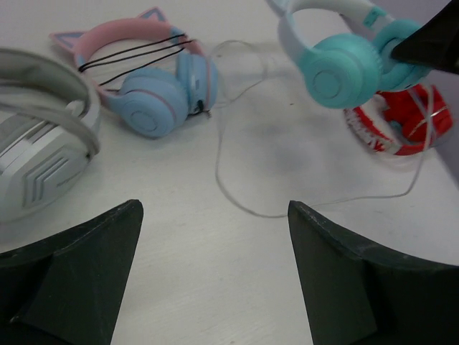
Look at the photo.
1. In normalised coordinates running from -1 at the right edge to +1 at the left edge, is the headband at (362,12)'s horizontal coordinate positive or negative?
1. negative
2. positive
1.
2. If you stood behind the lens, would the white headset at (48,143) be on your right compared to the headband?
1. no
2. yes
1.
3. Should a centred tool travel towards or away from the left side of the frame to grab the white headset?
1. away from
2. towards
2.
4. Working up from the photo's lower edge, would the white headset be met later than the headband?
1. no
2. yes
1.
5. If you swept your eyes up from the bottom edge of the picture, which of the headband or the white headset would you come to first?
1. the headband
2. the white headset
2.
